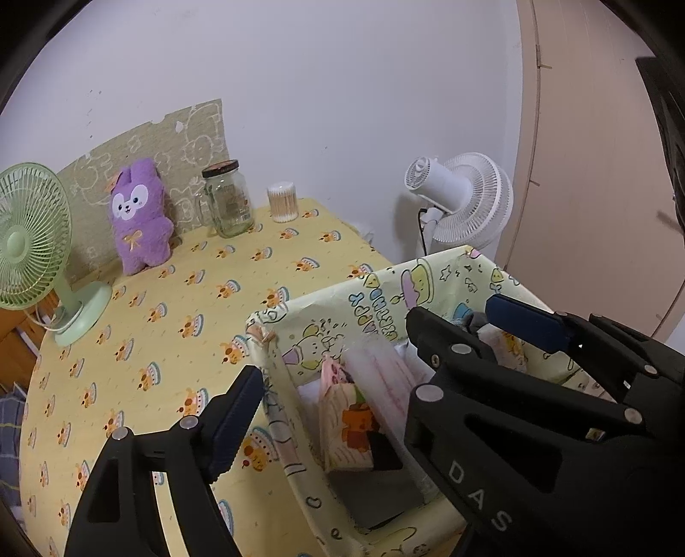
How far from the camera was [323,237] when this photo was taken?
1.433 feet

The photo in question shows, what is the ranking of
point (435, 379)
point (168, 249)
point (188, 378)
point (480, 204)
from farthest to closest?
1. point (480, 204)
2. point (168, 249)
3. point (188, 378)
4. point (435, 379)

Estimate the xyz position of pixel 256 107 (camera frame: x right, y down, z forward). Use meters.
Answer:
(-0.189, -0.406, 0.426)

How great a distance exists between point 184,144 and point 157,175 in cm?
8.7

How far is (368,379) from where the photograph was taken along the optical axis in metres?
0.14

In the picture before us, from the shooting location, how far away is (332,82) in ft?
1.48

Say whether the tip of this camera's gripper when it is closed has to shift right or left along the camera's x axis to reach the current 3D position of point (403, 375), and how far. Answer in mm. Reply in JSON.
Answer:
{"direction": "right", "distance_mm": 34}

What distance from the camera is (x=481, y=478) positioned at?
0.122 ft

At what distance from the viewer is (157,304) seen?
0.33 metres

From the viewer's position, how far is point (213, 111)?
389mm

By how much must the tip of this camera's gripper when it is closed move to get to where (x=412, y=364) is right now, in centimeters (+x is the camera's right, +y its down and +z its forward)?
(4.2, 0.5, 2.5)

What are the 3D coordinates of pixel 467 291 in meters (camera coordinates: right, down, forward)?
(0.111, -0.007, 0.222)

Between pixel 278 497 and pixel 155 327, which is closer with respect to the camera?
pixel 278 497

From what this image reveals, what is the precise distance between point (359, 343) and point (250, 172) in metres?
0.52

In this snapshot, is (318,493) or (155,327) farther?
(155,327)

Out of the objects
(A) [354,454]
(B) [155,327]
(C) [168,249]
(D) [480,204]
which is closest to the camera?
(A) [354,454]

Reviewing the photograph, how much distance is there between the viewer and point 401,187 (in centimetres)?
72.2

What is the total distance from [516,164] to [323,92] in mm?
833

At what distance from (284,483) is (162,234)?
46.6cm

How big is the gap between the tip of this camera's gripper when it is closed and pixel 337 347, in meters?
0.07

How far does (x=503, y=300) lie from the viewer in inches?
5.05

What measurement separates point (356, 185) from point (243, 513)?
702 millimetres

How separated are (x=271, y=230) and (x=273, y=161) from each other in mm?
187

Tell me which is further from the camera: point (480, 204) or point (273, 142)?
point (480, 204)

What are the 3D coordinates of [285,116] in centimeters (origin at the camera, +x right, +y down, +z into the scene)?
(-13.1, -40.3, 46.7)

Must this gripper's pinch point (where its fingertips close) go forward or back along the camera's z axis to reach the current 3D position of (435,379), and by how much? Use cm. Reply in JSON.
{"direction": "back", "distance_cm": 5.7}

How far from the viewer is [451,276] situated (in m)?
0.22
